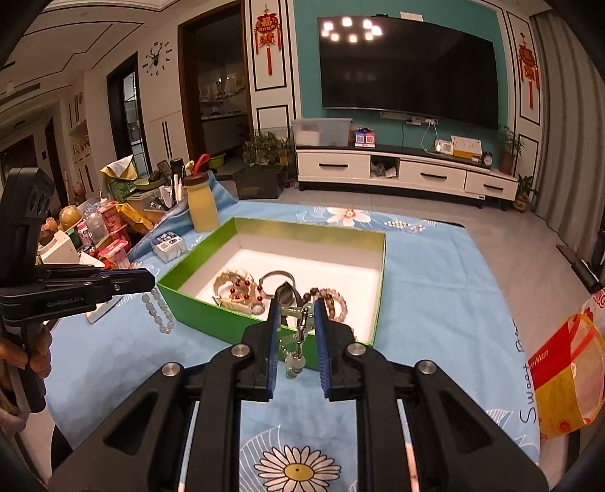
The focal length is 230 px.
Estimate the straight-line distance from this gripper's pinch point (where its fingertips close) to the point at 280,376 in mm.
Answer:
153

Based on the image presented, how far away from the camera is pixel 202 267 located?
1.173ft

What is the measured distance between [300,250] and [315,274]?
0.177 ft

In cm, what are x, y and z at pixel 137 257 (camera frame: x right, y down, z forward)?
(-38.4, 2.7, 45.6)

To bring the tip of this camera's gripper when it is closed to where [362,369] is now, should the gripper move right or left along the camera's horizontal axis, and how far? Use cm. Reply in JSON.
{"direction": "right", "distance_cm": 2.0}

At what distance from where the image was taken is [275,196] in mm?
1915

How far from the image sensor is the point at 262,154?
2.002 m

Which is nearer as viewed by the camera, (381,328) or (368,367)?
(368,367)

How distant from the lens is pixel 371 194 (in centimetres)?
187.3

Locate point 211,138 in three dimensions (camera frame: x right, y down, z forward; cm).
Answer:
(-123.6, -152.9, 288.4)

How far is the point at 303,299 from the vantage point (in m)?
0.327

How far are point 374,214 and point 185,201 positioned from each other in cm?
47.1

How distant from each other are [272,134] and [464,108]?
178.7cm

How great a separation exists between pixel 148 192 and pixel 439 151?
6.940 ft

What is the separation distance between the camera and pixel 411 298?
0.317 metres

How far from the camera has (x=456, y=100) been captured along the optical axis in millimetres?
1371

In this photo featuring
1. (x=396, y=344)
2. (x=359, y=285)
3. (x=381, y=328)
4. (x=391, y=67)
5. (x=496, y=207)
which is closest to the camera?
(x=396, y=344)

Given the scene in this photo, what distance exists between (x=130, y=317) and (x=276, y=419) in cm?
29.2

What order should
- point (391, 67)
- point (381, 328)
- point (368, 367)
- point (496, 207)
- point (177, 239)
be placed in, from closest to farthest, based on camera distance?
point (368, 367) < point (381, 328) < point (177, 239) < point (391, 67) < point (496, 207)

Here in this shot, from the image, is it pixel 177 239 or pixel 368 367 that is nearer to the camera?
pixel 368 367

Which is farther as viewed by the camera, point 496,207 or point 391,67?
point 496,207

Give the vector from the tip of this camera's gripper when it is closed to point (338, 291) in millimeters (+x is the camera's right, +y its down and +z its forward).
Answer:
(58, 32, 216)

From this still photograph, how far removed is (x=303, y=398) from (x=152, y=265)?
1.336ft

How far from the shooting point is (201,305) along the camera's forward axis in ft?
0.799

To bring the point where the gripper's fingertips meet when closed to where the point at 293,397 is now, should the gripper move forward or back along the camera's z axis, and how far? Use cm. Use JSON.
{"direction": "forward", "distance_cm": 8.1}

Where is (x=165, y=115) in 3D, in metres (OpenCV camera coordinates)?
(-1.645, -1.606, 2.193)

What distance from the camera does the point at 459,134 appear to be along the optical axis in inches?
61.34
